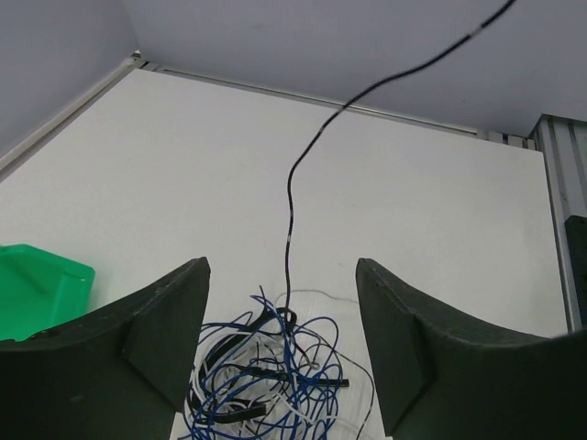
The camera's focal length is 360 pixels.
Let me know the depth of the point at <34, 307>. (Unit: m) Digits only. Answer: 0.36
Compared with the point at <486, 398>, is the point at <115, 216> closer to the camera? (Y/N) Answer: N
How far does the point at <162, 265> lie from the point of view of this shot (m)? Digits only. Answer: 0.40
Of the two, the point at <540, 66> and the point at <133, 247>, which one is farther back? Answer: point at <540, 66>
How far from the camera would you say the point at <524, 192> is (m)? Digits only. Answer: 0.48
